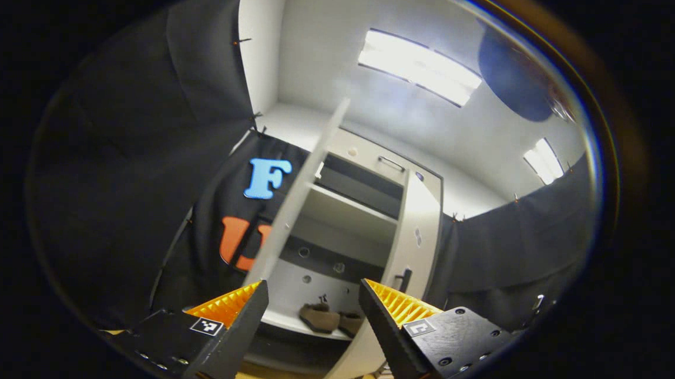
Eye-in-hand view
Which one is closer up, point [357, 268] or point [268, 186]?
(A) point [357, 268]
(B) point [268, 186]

A

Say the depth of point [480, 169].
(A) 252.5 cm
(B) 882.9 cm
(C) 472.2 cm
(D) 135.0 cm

A

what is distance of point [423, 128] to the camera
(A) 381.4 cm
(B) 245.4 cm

B

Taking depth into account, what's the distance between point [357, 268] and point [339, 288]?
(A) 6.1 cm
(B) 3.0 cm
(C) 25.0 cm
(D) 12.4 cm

D

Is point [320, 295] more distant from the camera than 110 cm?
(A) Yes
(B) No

B

